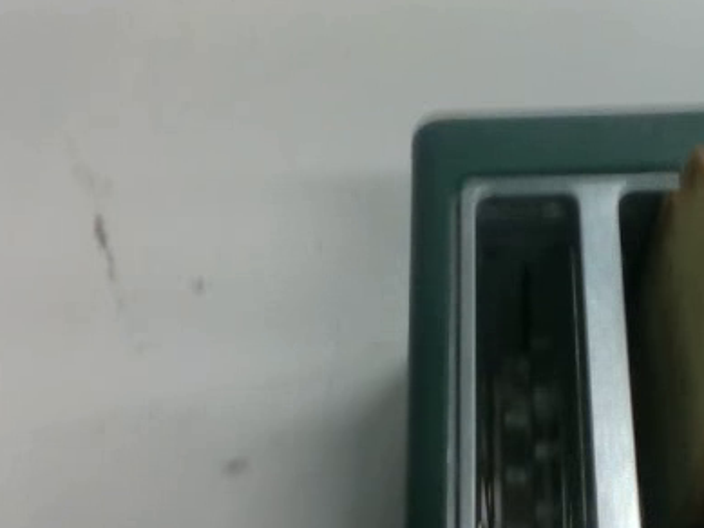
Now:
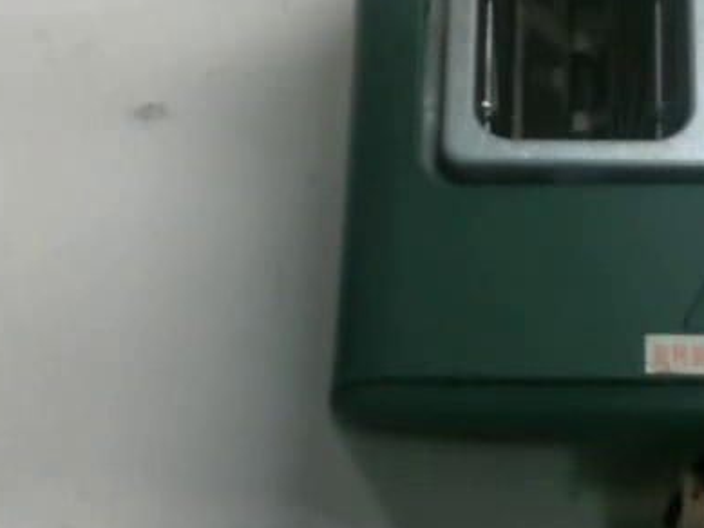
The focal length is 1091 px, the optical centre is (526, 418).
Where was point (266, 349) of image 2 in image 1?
out of view
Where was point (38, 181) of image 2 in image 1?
[155, 518]
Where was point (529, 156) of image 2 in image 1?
out of view
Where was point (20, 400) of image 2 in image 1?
out of view
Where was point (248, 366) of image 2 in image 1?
out of view
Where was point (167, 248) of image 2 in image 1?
out of view
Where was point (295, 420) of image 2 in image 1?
out of view
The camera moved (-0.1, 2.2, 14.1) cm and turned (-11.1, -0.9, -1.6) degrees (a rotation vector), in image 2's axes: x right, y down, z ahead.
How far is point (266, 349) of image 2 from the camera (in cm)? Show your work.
Same point in image 1: out of view, so can't triangulate
Depth ≈ 34.9 cm
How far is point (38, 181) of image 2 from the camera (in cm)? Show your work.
Same point in image 1: (155, 518)
Lens distortion: too large to triangulate
Depth ≈ 36.5 cm
